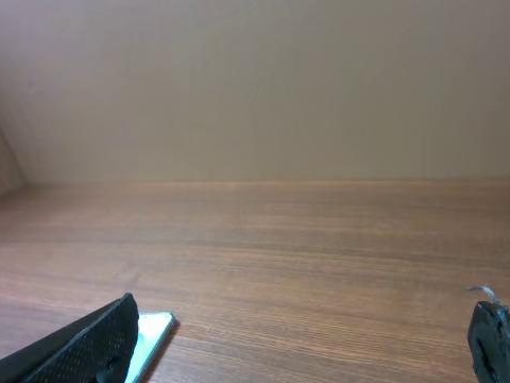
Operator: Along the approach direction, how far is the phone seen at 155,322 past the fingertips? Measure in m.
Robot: Approx. 0.194 m.
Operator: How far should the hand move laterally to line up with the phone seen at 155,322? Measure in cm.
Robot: That's 15.7 cm left.
